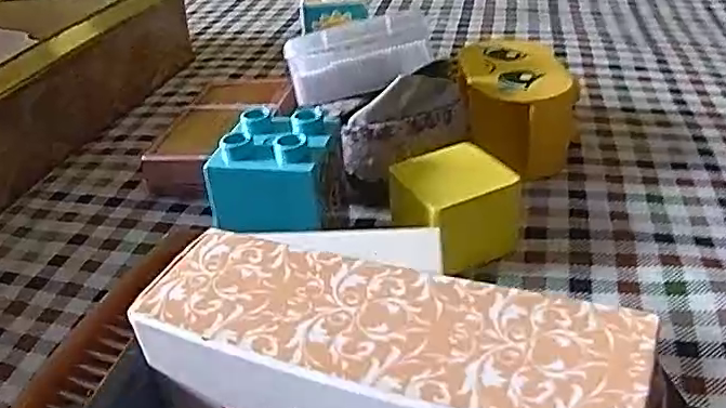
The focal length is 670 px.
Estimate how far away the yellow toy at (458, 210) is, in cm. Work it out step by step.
True size ≈ 3.6 cm
Opposite edges: (440, 149), (476, 266)
Size in pixels = √((476 − 440)² + (266 − 149)²) = 122 px
Distance = focal length × true size / size in pixels = 670 × 3.6 / 122 = 19.8 cm
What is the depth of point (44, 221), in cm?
22.3
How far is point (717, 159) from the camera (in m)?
0.24
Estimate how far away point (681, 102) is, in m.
0.28
